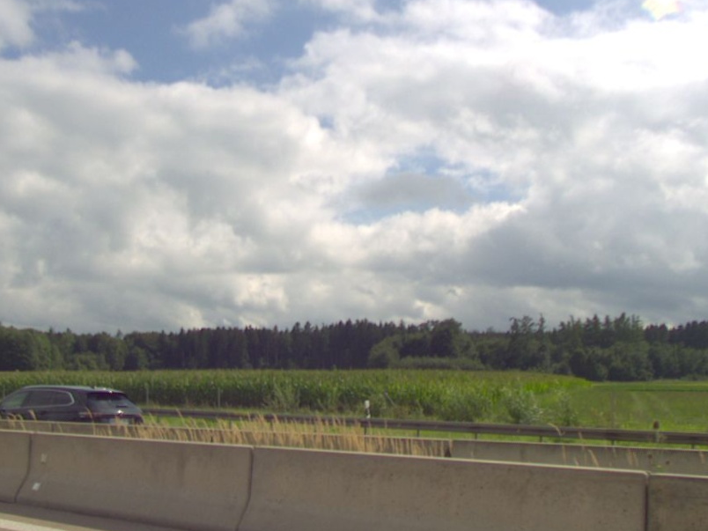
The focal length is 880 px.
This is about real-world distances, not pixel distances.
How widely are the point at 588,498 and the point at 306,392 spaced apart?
45.5 metres

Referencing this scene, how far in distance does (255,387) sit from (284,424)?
45.6m

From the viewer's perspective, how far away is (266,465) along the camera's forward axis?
7.80 m

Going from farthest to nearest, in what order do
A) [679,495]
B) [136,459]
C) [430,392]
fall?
[430,392], [136,459], [679,495]

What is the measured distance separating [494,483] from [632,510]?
1.00 m

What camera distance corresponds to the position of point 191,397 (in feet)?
185

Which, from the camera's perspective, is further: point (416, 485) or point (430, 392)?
point (430, 392)

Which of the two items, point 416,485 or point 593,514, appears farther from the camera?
point 416,485

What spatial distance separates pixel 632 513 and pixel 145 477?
15.8 feet

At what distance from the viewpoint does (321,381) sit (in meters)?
51.2

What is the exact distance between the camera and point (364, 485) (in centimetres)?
721

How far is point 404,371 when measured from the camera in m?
52.9

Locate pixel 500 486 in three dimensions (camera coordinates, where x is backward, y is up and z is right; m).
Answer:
(-6.57, -1.59, 1.07)

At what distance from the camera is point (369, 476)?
23.6 feet

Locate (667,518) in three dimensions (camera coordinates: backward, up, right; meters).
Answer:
(-5.87, -1.61, 2.01)

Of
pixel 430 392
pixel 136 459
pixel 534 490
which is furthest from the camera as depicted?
pixel 430 392

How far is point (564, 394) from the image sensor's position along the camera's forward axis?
1387 inches

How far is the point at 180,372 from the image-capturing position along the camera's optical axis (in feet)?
207

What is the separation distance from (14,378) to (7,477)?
65727 millimetres

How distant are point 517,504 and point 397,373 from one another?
153 feet

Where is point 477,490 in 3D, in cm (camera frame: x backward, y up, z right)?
(-664, -165, 92)

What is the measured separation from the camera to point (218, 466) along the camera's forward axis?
8.13 metres

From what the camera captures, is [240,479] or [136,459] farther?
[136,459]
